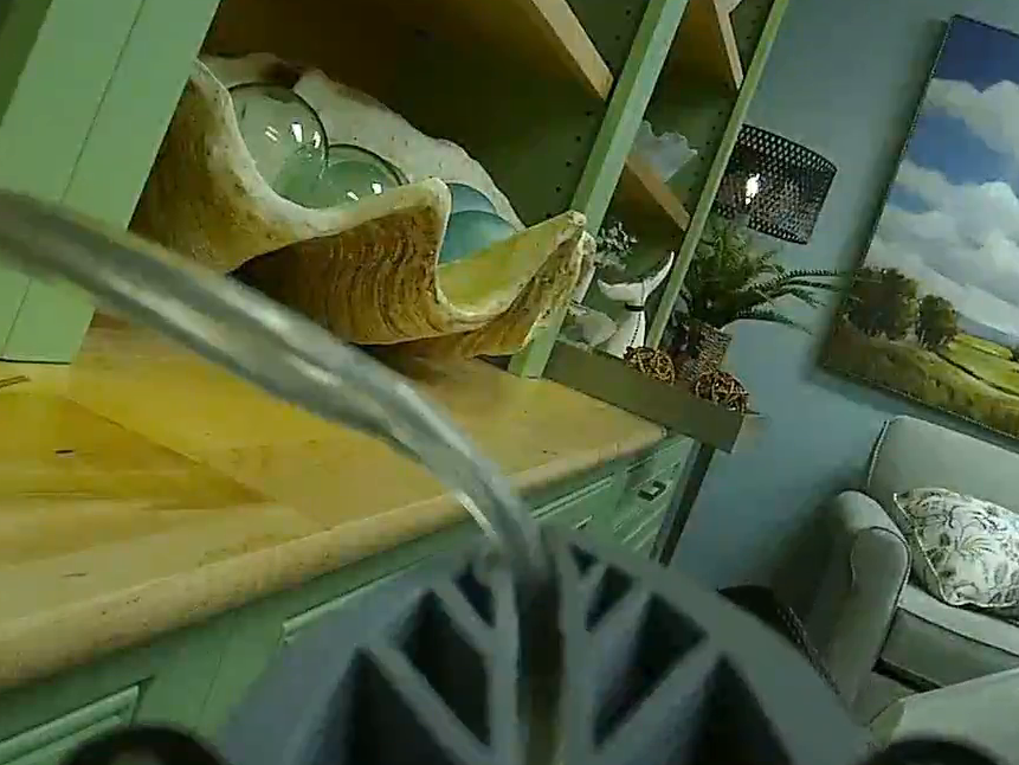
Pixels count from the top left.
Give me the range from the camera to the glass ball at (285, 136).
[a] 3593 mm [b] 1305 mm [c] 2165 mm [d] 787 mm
[d]
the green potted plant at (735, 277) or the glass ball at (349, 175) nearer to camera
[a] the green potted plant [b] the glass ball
[b]
